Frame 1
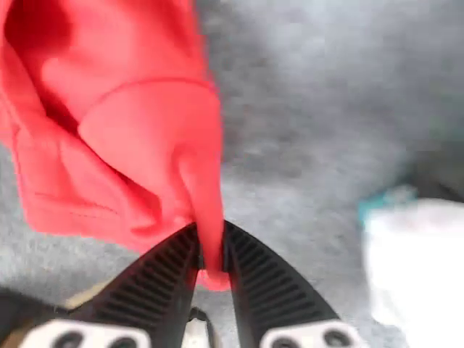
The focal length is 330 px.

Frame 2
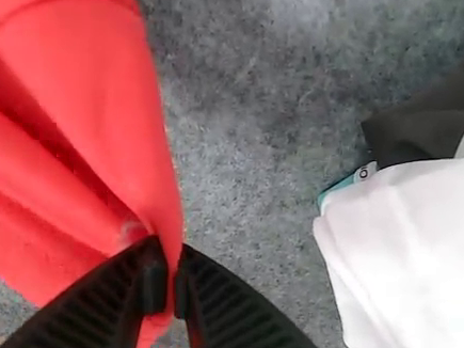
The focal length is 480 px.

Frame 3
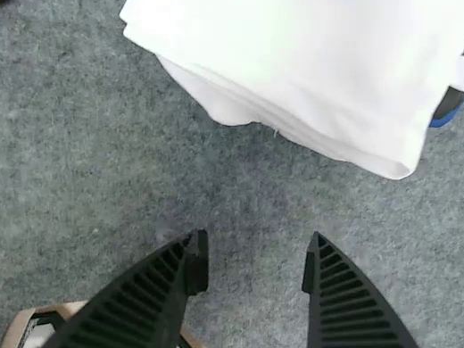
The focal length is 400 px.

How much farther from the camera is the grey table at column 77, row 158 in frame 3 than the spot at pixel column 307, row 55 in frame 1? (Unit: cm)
7.7 centimetres

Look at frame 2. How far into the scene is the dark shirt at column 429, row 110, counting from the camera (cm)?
15.2 centimetres

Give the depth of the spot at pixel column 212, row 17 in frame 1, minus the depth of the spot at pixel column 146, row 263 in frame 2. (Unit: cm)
2.2 centimetres

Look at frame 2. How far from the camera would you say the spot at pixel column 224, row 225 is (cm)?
20.8 centimetres

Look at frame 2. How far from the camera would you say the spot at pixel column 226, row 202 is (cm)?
20.3 centimetres

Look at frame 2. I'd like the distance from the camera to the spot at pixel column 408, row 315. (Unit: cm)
14.4 centimetres

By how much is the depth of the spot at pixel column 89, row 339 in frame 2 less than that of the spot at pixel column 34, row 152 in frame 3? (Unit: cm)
13.1 centimetres

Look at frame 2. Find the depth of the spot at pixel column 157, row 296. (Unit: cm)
12.2 centimetres

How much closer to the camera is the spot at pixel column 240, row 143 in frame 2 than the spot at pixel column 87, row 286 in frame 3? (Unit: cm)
4.4 centimetres

